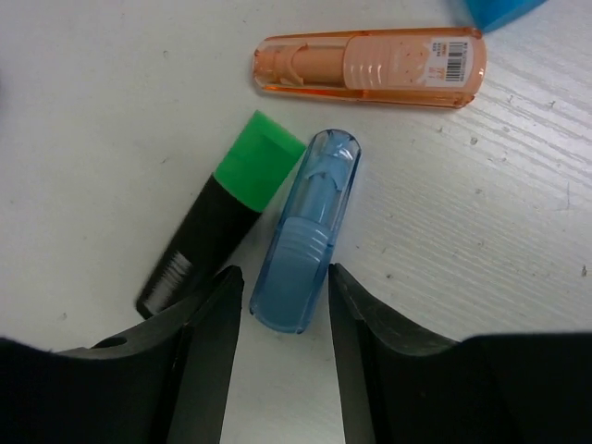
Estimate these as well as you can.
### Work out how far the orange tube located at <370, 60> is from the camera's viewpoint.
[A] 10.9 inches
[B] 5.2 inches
[B] 5.2 inches

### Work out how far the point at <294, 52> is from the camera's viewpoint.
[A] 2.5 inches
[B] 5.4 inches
[B] 5.4 inches

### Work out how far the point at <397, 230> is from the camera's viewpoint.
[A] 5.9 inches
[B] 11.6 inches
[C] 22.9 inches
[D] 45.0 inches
[A] 5.9 inches

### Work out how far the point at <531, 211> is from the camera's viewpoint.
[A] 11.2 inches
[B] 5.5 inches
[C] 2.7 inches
[B] 5.5 inches

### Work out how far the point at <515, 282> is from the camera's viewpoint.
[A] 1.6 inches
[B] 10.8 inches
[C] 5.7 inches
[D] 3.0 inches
[C] 5.7 inches

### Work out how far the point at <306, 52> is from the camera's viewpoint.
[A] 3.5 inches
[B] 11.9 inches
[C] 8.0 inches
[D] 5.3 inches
[D] 5.3 inches

